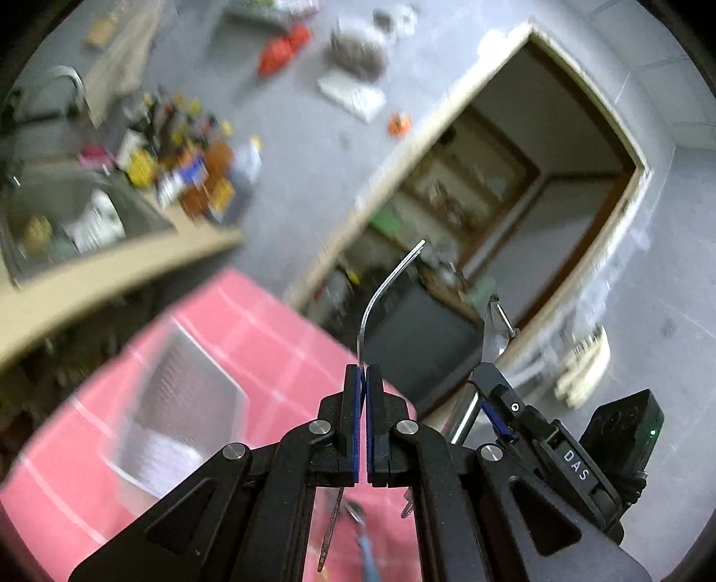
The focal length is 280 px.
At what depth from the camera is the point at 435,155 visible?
177.0 centimetres

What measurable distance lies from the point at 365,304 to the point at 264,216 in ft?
3.25

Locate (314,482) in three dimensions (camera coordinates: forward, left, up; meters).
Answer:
(0.069, 0.013, -0.054)

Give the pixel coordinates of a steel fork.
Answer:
[383, 289]

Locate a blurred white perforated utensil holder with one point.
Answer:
(188, 403)

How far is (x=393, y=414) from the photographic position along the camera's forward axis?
9.2cm

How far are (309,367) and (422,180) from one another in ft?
5.92

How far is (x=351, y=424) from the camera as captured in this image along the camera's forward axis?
0.09m

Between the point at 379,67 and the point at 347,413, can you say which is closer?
the point at 347,413

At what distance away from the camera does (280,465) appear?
6.4cm

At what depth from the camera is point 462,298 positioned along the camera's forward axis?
141.4 centimetres

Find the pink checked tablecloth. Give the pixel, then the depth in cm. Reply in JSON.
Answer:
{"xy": [277, 331], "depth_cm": 47.0}

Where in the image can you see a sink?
[58, 215]

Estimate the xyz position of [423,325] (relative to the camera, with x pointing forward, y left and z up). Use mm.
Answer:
(1204, -286, -103)

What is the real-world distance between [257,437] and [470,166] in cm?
209.3

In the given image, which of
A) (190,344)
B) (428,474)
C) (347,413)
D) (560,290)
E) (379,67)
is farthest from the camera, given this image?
(560,290)

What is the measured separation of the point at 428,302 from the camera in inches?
45.77

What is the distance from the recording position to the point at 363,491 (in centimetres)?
33.2

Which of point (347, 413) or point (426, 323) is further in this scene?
point (426, 323)

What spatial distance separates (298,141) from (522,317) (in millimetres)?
944

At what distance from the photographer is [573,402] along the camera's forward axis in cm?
57.2
